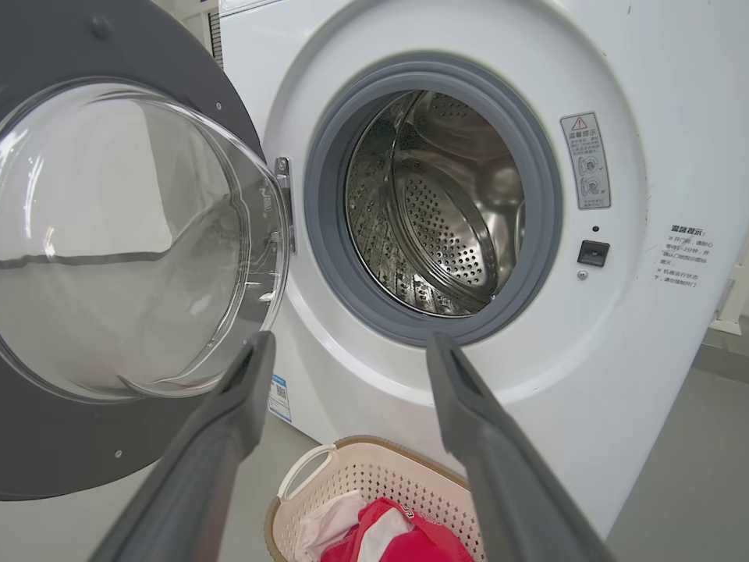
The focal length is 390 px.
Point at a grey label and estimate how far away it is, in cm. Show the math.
Location: (580, 127)
Endpoints: (578, 115), (597, 208)
Size in the image = sqrt((597 - 578)**2 + (208 - 115)**2) = 95 px
Physical size ~ 8.1 cm
Depth = focal length * physical size / size in the image = 390 * 8.1 / 95 = 33.3 cm
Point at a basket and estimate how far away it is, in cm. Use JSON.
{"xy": [368, 465], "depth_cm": 56.3}
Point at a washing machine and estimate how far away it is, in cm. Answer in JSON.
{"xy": [473, 170], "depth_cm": 72.2}
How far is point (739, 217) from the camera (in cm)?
26.0
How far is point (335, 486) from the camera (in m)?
0.548
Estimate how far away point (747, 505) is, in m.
0.569
